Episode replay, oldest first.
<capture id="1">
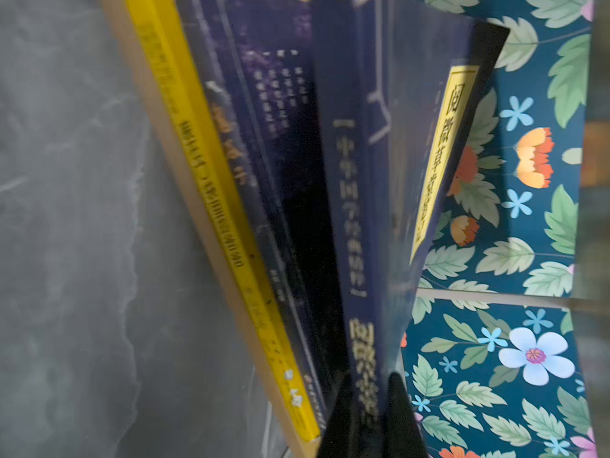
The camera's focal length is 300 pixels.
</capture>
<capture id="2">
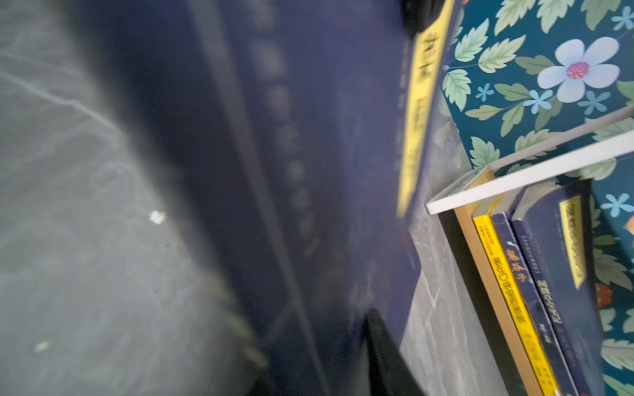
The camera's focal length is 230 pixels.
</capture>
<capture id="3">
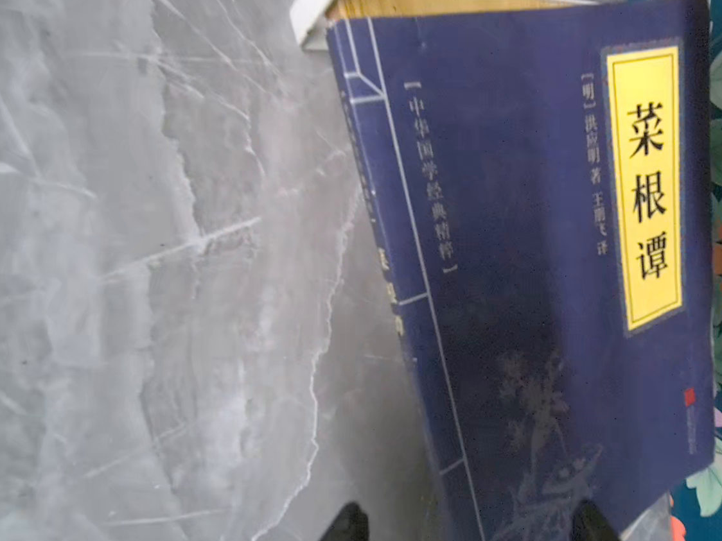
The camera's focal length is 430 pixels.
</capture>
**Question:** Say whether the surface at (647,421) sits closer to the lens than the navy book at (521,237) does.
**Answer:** No.

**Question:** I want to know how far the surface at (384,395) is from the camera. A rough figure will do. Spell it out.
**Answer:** Twenty centimetres.

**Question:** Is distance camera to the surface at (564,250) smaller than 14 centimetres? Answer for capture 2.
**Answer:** No.

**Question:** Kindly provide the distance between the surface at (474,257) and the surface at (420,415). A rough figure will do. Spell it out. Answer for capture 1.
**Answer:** Thirty centimetres.

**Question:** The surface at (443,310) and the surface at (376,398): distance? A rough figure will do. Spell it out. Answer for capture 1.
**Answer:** Thirty-nine centimetres.

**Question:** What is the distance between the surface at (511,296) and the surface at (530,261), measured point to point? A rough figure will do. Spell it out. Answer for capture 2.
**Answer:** Four centimetres.

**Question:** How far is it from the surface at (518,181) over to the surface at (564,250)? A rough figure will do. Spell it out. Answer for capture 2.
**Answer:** Thirteen centimetres.

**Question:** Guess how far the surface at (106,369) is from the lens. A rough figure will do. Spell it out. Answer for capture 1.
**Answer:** Fifteen centimetres.

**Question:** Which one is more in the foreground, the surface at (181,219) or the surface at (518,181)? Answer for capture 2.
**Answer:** The surface at (181,219).

